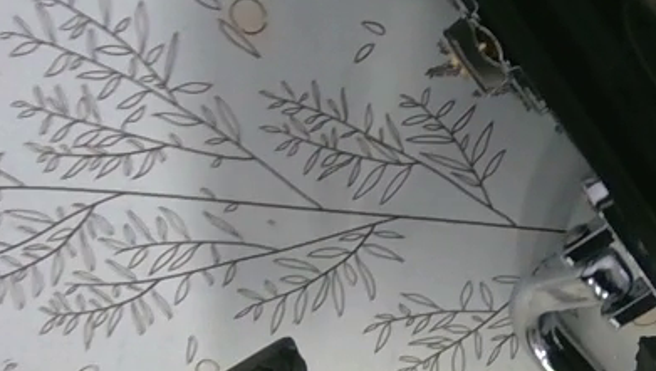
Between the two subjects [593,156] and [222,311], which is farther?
[222,311]

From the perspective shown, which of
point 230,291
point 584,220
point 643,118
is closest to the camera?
point 643,118

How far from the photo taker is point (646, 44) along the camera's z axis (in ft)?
0.376

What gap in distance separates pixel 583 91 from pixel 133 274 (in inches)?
4.43

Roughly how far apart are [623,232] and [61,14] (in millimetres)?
122

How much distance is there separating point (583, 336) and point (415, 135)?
59 millimetres

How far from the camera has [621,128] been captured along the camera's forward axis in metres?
0.113

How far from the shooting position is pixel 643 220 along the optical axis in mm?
115

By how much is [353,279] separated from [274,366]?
4.3 centimetres

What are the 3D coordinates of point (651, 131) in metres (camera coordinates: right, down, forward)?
(0.052, -0.009, 0.111)

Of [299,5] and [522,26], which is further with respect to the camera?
[299,5]

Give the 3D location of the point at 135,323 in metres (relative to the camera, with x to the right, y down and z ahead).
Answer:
(-0.044, 0.033, 0.181)

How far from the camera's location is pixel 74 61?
169mm

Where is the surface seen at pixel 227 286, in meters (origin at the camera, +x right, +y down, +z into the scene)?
(-0.022, 0.024, 0.174)

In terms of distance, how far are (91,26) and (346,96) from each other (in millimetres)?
54

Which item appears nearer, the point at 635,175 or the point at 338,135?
the point at 635,175

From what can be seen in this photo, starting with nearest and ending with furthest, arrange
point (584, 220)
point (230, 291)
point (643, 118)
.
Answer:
point (643, 118)
point (584, 220)
point (230, 291)

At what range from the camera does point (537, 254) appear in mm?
158

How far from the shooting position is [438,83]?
0.504 ft

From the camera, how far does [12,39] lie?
0.170 metres

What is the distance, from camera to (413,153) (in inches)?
6.22

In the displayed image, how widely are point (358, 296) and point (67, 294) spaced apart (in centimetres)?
6.8

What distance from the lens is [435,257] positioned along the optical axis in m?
0.162
